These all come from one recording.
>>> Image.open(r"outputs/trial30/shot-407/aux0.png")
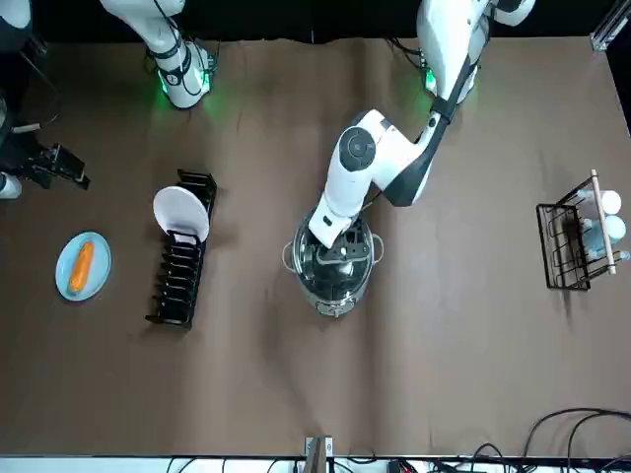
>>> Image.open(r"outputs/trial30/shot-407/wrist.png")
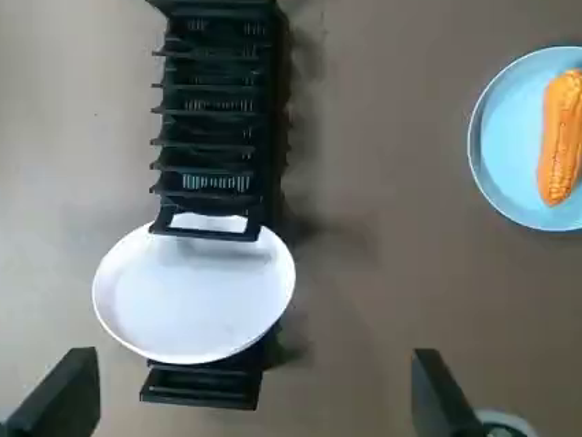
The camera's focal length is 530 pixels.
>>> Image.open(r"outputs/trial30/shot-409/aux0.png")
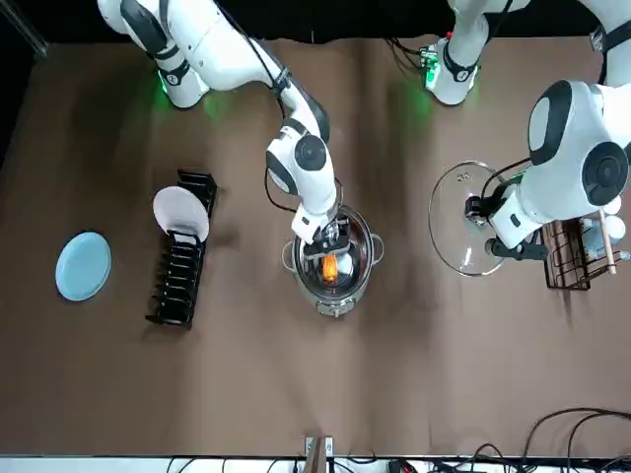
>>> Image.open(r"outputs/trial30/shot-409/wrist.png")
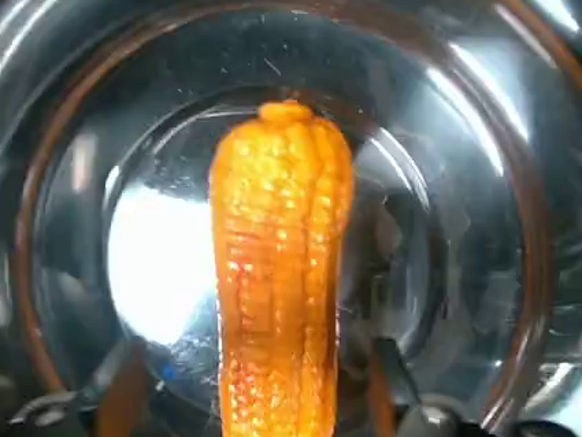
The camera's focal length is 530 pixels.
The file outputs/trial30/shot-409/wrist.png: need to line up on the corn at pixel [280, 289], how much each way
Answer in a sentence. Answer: Centering the claw on the corn at pixel [280, 289] means moving it 0.2 inches right and 0.8 inches up.
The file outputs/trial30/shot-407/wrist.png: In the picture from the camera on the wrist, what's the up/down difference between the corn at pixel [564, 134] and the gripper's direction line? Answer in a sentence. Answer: The gripper-frame vertical offset from the gripper line to the corn at pixel [564, 134] comes out to 1.8 inches up.
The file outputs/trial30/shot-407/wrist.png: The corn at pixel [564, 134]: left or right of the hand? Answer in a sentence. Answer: To reach the corn at pixel [564, 134], the hand has to go right.
